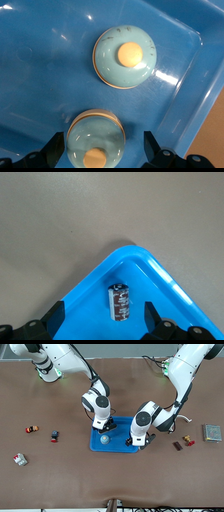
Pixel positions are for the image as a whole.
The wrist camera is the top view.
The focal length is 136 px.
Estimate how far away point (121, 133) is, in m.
0.136
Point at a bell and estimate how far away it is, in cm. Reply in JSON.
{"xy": [95, 138], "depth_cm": 12.0}
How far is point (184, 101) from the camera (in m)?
0.148
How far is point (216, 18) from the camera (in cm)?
13.0
